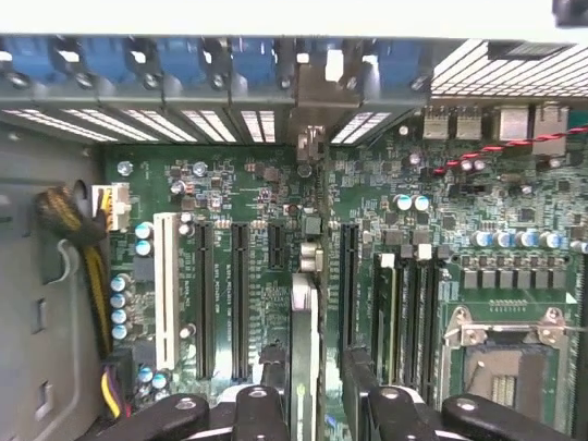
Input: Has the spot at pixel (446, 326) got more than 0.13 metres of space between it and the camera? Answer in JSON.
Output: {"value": true}
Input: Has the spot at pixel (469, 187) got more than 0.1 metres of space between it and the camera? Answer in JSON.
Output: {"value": true}
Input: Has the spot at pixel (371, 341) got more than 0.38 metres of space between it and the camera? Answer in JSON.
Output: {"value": false}
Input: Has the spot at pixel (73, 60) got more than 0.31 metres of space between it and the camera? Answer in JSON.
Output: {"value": false}
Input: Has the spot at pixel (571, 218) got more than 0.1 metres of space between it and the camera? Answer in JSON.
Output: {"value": true}
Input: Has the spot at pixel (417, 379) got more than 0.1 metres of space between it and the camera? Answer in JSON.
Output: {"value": true}
